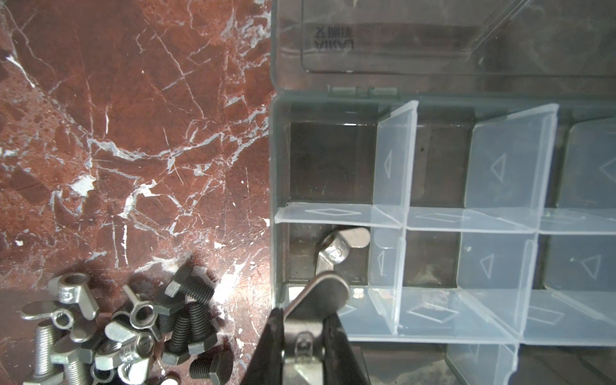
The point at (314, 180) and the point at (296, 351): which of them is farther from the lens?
point at (314, 180)
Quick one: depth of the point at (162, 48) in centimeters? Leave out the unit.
16.4
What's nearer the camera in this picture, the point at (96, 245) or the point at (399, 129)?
point at (399, 129)
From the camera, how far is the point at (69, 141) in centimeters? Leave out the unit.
17.4
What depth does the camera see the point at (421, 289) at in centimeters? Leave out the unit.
17.9
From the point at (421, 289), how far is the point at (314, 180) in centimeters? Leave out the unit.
12.2
